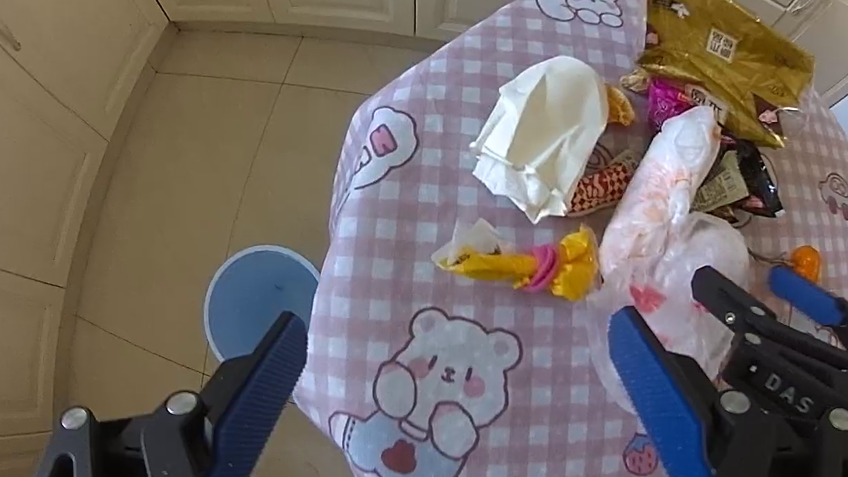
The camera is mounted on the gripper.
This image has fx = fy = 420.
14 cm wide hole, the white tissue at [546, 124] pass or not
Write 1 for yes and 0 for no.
1
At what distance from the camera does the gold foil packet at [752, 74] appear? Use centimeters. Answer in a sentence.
Looking through the camera, the gold foil packet at [752, 74] is about 22.4 cm away.
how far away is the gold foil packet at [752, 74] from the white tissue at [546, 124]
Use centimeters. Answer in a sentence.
Measured point to point, the white tissue at [546, 124] and the gold foil packet at [752, 74] are 15.5 cm apart.
